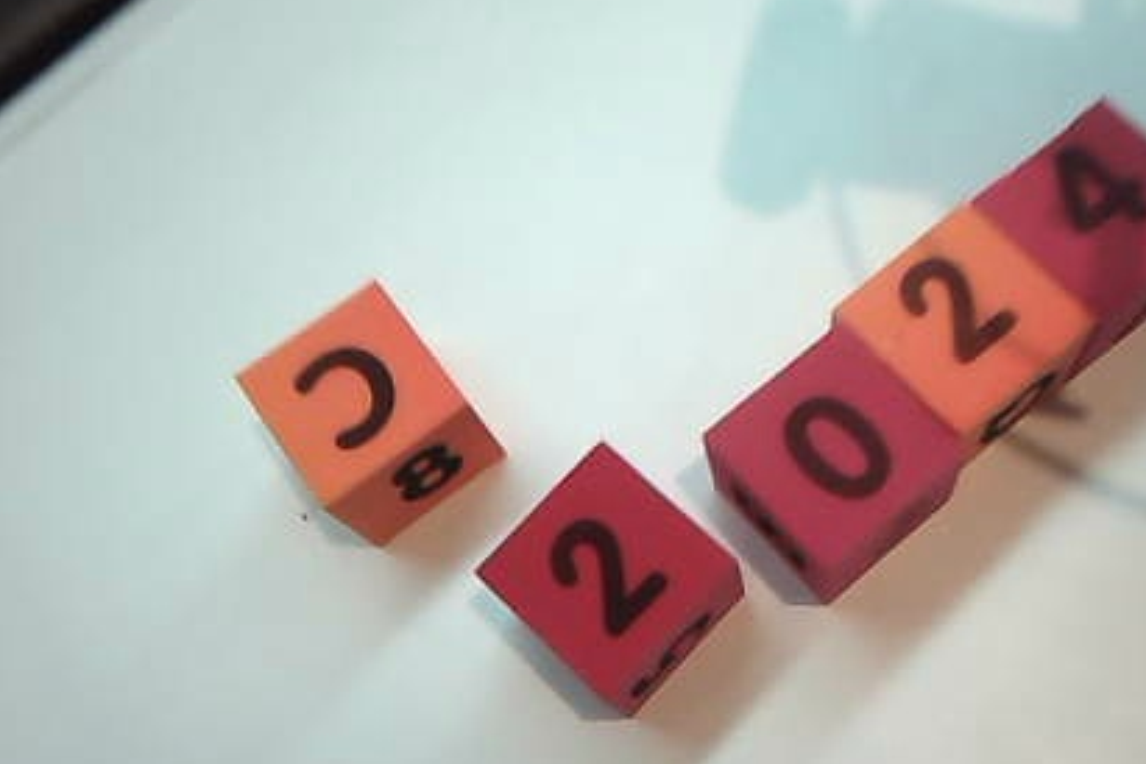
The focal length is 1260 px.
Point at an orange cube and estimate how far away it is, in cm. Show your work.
Position in the image: (355, 400)
Endpoints: (307, 331), (432, 505)
Apparent size = sqrt((432 - 307)^2 + (505 - 331)^2) = 214 px
Real size ≈ 6.5 cm
Depth = focal length * real size / apparent size = 1260 * 6.5 / 214 = 38.3 cm
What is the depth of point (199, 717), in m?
0.384
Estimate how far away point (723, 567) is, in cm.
33.1
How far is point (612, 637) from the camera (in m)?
0.327
